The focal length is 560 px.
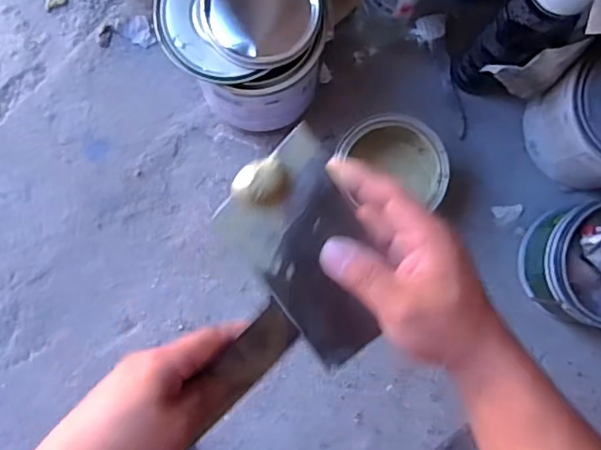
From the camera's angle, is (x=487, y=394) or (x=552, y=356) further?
(x=552, y=356)

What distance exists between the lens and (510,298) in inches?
30.02

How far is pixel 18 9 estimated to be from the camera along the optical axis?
0.79 m

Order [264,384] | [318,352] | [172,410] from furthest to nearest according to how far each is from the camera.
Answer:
[264,384]
[318,352]
[172,410]

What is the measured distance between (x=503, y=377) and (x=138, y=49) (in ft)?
2.11

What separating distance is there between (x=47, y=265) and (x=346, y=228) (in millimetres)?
536

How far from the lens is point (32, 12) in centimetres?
78.8

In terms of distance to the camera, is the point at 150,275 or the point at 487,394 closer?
the point at 487,394

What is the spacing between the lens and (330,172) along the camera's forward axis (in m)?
0.34

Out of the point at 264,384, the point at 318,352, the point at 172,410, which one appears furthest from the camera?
the point at 264,384

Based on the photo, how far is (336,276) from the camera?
1.102ft

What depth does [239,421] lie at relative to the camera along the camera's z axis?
719 mm

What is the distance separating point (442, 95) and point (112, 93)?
0.44 metres

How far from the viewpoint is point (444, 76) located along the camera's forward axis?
2.513 ft

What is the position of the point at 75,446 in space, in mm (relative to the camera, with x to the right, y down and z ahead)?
(-122, 119, 286)

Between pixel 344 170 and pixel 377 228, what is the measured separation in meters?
0.04

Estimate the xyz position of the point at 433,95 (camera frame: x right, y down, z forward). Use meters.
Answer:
(0.173, -0.169, 0.767)

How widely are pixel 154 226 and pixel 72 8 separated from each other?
32.7cm

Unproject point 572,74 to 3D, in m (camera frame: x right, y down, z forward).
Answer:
(0.296, -0.163, 0.654)

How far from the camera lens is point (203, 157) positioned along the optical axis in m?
0.75

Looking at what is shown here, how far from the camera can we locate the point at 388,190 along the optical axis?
33.1cm

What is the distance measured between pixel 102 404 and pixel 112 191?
485mm

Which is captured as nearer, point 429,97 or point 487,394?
point 487,394
